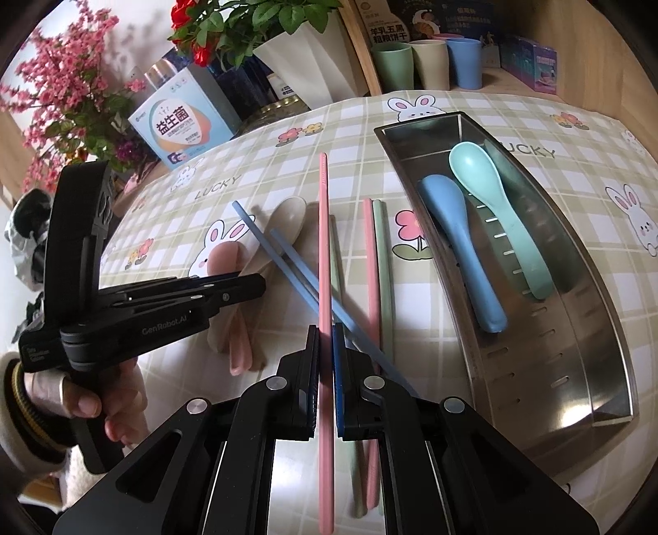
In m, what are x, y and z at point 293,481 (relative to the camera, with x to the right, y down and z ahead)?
(-0.019, 0.128, 0.117)

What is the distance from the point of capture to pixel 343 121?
0.33 meters

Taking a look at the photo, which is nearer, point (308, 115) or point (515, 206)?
point (515, 206)

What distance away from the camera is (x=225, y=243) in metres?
0.23

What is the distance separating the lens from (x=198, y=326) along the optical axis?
123 millimetres

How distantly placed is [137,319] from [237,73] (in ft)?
2.23

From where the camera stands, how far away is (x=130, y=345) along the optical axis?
0.298 ft

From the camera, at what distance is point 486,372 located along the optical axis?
11.4 cm

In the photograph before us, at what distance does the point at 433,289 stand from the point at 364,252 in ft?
0.20

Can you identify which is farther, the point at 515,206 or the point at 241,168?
the point at 241,168

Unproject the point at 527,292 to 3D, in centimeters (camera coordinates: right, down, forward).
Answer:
(13.1, 1.3, 12.5)

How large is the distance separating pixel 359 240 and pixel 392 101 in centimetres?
26.9

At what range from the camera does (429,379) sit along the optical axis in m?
0.13

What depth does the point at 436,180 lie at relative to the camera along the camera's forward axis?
0.18m

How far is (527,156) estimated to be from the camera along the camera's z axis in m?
0.18

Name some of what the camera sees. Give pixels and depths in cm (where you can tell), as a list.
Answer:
- pink chopstick (324, 230)
- blue spoon (456, 230): 15.7 cm
- steel tray (534, 361): 10.3 cm
- white flower pot (312, 53)
- teal spoon (489, 194): 15.7 cm

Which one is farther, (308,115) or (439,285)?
(308,115)

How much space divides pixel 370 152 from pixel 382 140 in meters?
0.07
